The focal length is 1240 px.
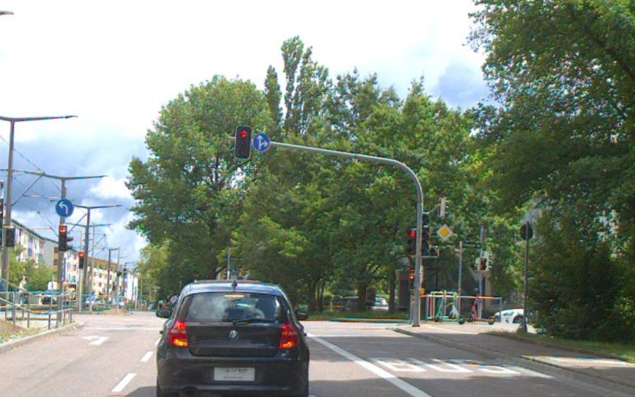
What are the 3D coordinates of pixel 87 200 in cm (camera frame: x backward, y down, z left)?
(-4101, 5, 762)

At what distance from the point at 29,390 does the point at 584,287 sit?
19.8 metres

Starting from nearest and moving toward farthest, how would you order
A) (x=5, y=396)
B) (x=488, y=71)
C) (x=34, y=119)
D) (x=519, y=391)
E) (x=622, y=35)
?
1. (x=5, y=396)
2. (x=519, y=391)
3. (x=622, y=35)
4. (x=488, y=71)
5. (x=34, y=119)

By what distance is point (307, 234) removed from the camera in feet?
254

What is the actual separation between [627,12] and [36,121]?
44708mm

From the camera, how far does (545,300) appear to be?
34.8 m

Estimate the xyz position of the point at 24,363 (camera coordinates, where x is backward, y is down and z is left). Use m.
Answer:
(-20.86, 2.67, 4.99)

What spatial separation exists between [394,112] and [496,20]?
162 feet

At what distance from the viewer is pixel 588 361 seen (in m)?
22.3

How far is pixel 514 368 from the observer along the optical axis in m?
22.1

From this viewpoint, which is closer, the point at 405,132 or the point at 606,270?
the point at 606,270

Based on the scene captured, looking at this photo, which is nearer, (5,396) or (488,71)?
(5,396)

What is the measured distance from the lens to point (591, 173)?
25.5 m

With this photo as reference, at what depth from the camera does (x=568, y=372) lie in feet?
67.3

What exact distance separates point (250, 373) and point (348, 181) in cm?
5866

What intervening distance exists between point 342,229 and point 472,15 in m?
41.5

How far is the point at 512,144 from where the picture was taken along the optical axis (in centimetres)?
2613

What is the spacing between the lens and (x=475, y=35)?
32960 millimetres

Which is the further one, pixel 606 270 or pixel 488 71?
pixel 606 270

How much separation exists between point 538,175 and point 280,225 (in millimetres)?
50665

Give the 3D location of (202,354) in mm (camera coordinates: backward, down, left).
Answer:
(-13165, 1580, 1230)

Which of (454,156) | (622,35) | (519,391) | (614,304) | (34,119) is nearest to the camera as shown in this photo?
(519,391)

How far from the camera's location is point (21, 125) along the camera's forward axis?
64.3m
